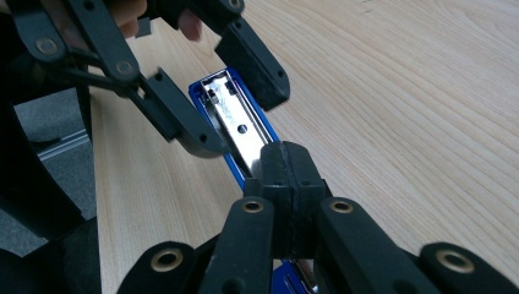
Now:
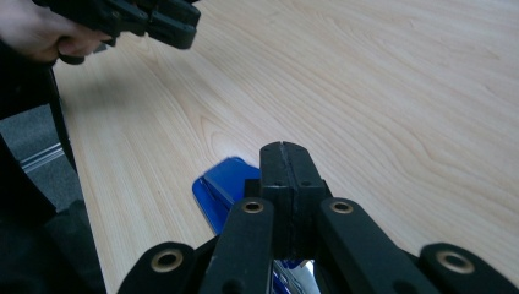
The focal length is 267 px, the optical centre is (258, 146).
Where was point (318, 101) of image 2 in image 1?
[464, 142]
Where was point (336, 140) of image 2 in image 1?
[516, 224]
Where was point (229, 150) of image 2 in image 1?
hidden
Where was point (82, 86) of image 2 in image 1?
hidden
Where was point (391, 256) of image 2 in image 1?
on the gripper
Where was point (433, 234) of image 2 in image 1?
out of view
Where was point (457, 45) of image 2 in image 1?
out of view
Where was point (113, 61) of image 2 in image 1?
[156, 50]
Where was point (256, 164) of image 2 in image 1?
hidden
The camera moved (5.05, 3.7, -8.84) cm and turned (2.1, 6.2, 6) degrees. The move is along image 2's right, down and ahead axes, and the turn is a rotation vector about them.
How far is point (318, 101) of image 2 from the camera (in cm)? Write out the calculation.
Same point in image 1: (464, 142)
Lens distortion: small
Corrected for the turn = (464, 142) rotated by (-2.1, -6.2, -6) degrees = (420, 133)
Parallax in x = 420 − 318 = 102 px
Pixels from centre = 420 − 258 = 162 px
Depth = (focal length × move right − pixels from centre × move ahead) / parallax = (267 × 5.05 − 162 × (-8.84)) / 102 = (1348.35 − (-1432.08)) / 102 = 2780.43 / 102 = 27.3 cm
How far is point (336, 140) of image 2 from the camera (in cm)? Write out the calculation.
Same point in image 1: (516, 224)
Lens distortion: small
Corrected for the turn = (516, 224) rotated by (-2.1, -6.2, -6) degrees = (474, 203)
Parallax in x = 474 − 336 = 138 px
Pixels from centre = 474 − 258 = 216 px
Depth = (focal length × move right − pixels from centre × move ahead) / parallax = (267 × 5.05 − 216 × (-8.84)) / 138 = (1348.35 − (-1909.44)) / 138 = 3257.79 / 138 = 23.6 cm
